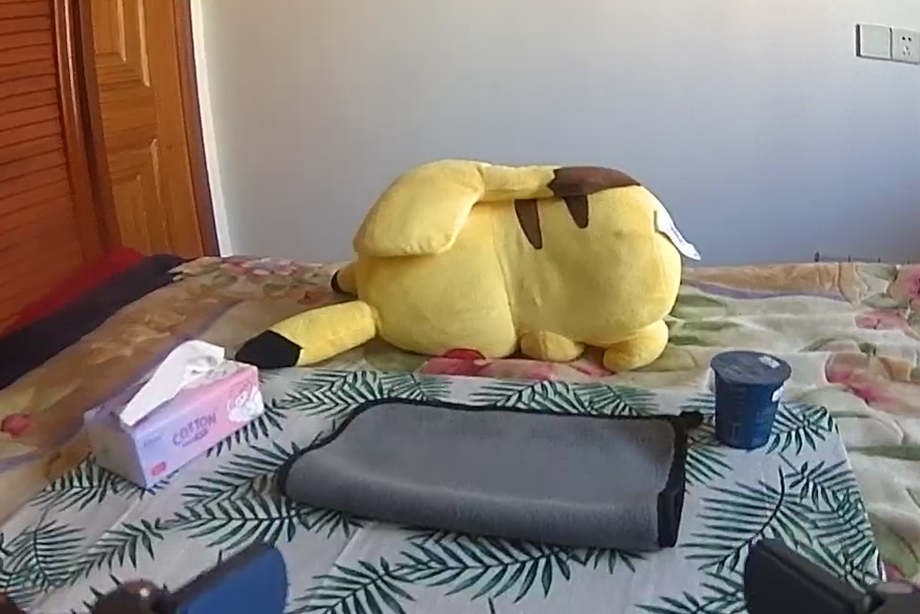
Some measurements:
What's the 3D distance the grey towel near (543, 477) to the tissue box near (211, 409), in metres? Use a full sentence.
The tissue box near (211, 409) lies at a distance from the grey towel near (543, 477) of about 0.301m.
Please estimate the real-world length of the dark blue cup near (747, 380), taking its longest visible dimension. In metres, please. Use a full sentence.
The real-world length of the dark blue cup near (747, 380) comes to approximately 0.080m.
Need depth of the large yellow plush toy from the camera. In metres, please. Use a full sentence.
The camera sees the large yellow plush toy at a depth of 0.751m.
